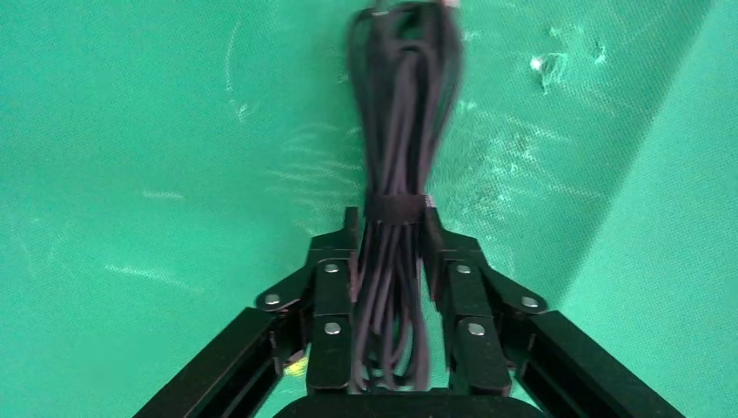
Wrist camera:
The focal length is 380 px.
Depth to the point at (145, 247), please.
(1) 14 inches
(2) 7 inches
(3) 4 inches
=> (2)
Compute the depth of the point at (526, 23) in camera coordinates.
(1) 6 inches
(2) 13 inches
=> (1)
How far is the point at (229, 286) from me, looking through this camera?
(1) 12 inches
(2) 7 inches
=> (2)
the camera and the point at (339, 117) less than 4 inches apart?
(1) No
(2) Yes
=> (1)
How far is the point at (236, 335) from where the picture was taken?
(1) 5 inches
(2) 2 inches
(3) 8 inches
(4) 4 inches
=> (4)
what is distance between the point at (229, 286) and the point at (339, 117)
(1) 1 inch
(2) 2 inches
(3) 8 inches
(4) 4 inches
=> (4)
